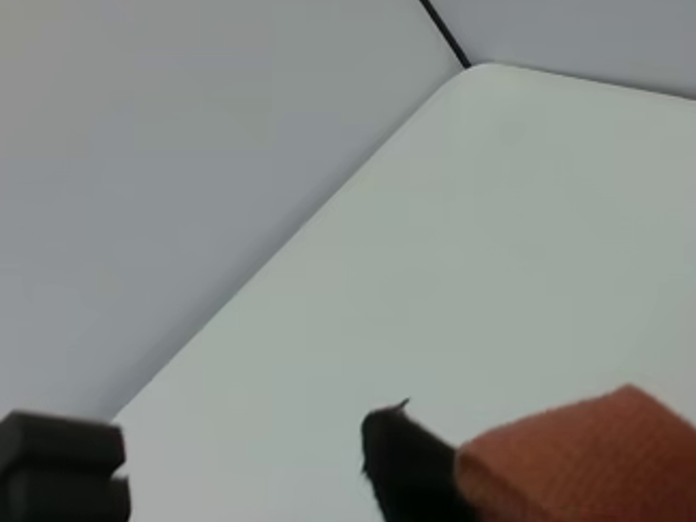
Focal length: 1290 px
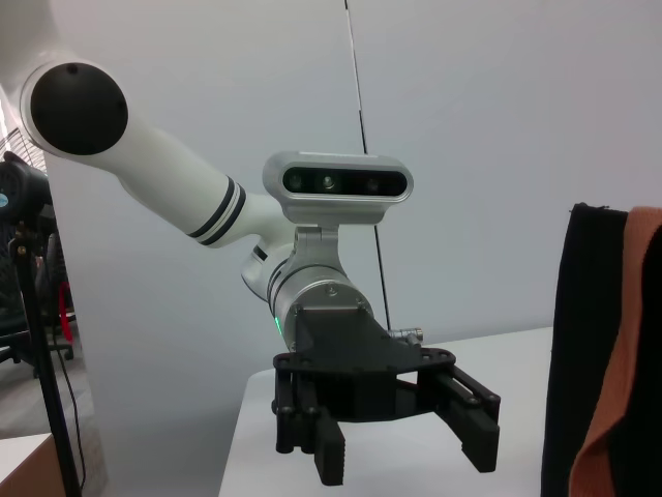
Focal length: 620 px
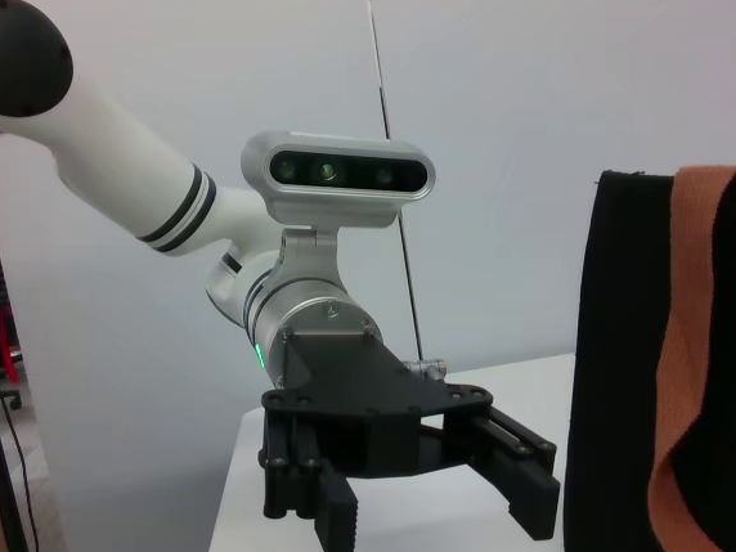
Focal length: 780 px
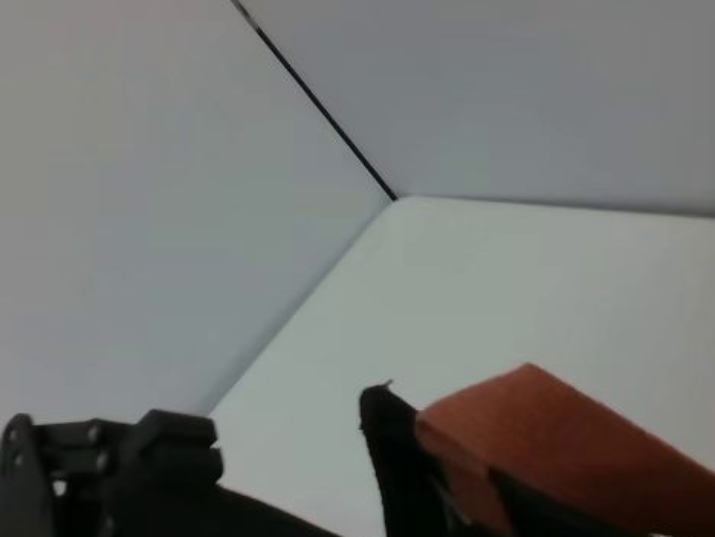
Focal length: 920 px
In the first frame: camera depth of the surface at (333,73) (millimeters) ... 757
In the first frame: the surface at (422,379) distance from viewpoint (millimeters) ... 582
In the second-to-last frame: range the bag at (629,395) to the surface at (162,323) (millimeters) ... 575
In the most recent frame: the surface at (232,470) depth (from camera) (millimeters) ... 665
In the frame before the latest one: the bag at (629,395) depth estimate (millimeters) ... 317
